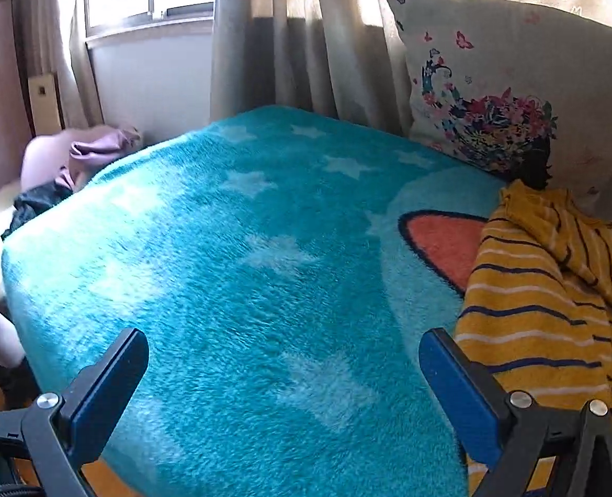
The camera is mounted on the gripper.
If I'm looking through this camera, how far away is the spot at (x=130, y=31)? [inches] Approximately 25.9 inches.
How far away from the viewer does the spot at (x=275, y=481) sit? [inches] It's 4.9 inches away.
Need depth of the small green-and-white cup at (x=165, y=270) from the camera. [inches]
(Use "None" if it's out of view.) None
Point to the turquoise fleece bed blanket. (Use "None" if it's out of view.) (x=235, y=276)
